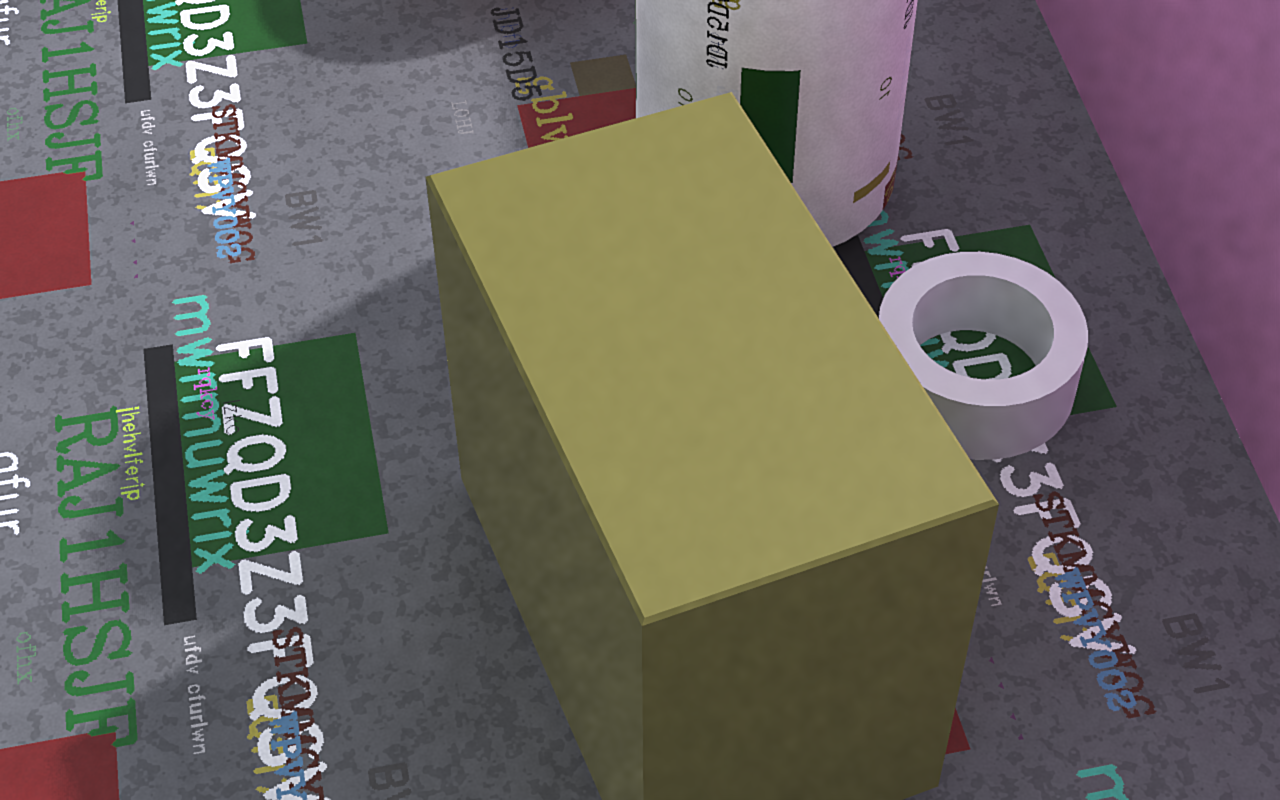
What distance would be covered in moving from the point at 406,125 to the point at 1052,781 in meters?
0.242

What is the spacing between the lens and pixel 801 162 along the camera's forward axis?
0.467m

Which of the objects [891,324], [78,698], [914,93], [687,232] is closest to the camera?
[687,232]

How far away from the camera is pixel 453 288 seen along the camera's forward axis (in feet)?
1.278

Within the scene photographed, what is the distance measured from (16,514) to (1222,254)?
0.908 feet

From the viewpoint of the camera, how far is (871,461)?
33.7 centimetres

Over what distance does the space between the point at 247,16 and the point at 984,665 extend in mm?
279

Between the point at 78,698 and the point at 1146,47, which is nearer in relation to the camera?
the point at 78,698

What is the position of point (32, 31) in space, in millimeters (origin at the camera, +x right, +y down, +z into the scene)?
(-167, -101, 556)

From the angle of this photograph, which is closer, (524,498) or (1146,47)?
(524,498)

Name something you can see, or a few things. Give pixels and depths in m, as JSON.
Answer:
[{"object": "box", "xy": [705, 467], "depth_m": 0.336}]

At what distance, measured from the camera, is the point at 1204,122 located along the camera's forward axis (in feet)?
1.501

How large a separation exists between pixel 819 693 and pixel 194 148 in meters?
0.254

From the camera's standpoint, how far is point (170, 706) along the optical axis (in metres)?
0.417

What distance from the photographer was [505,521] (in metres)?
0.413

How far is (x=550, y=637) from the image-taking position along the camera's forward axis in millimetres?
403

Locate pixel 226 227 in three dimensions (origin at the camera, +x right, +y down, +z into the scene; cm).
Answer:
(-10.4, -4.3, 50.7)

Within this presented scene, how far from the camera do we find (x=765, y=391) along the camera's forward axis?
0.347 meters
